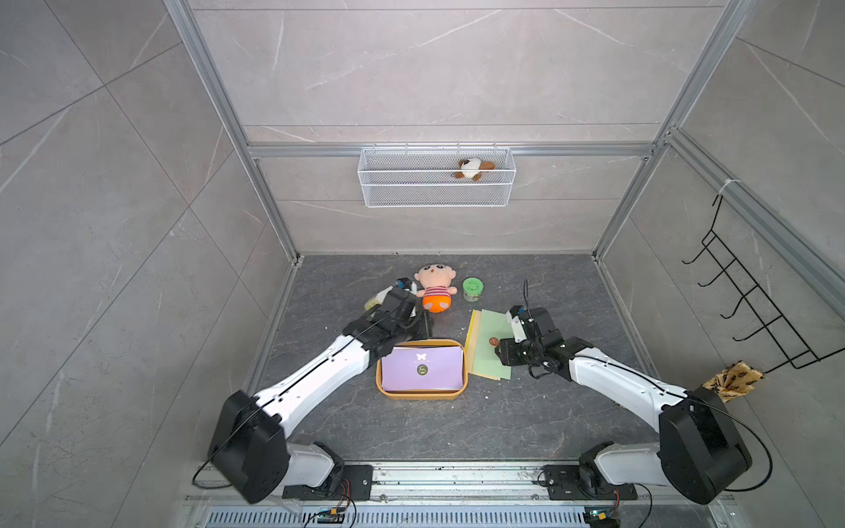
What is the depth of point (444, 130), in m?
0.903
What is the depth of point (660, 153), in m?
0.929
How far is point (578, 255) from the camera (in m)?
1.238
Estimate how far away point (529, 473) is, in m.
0.766
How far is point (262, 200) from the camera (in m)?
1.042
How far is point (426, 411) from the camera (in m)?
0.861
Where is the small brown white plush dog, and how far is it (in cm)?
(472, 168), 88.3 cm
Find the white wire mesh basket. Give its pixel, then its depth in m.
(458, 177), 0.900 m
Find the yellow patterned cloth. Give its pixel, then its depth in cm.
(735, 379), 67.0 cm
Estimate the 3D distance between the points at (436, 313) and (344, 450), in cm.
46.6
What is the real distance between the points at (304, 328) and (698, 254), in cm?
112.1
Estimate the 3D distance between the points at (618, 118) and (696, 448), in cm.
83.2
